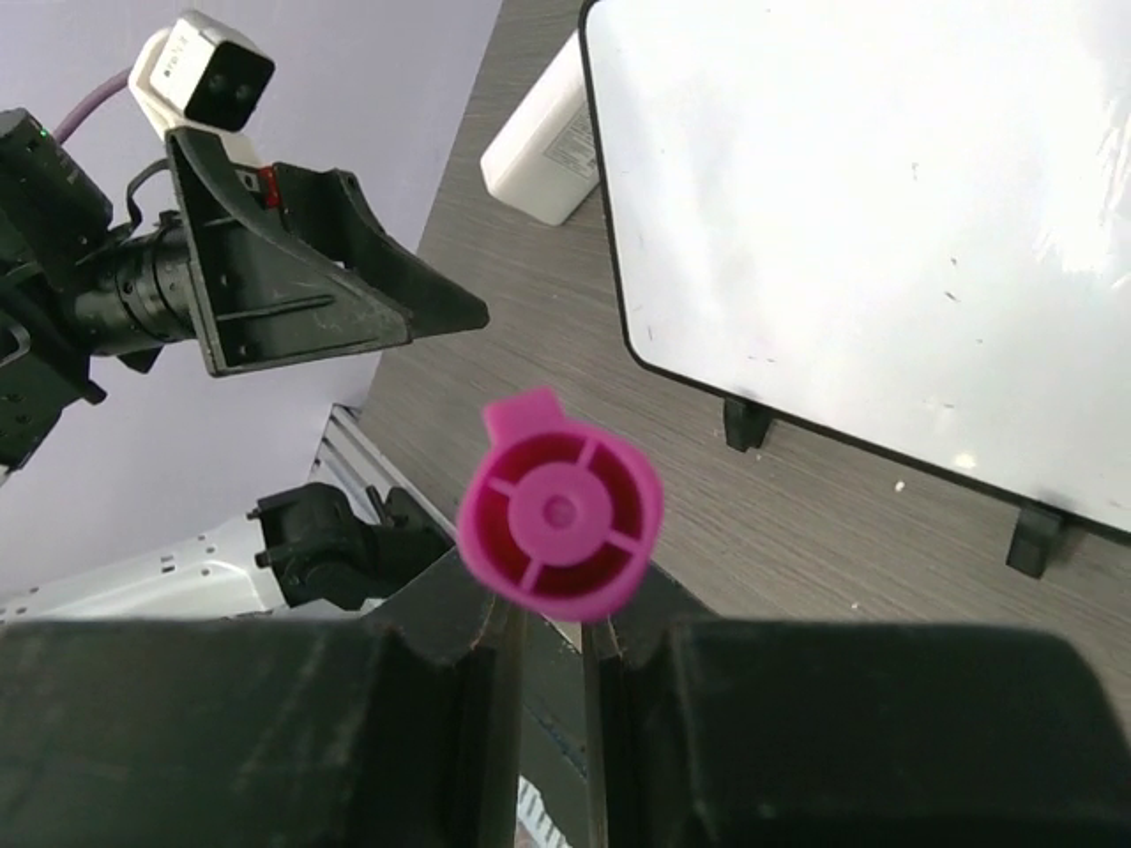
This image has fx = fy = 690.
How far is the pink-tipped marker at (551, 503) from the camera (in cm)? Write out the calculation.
Actual size ≈ 1.9 cm
Edges: (471, 483), (658, 530)
Apparent size = √((658 − 471)² + (530 − 483)²) = 193 px
Depth = focal length × actual size ÷ apparent size = 690 × 1.9 ÷ 193 = 6.8 cm
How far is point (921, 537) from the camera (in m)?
0.317
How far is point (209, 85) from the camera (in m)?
0.308
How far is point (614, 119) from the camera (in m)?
0.367
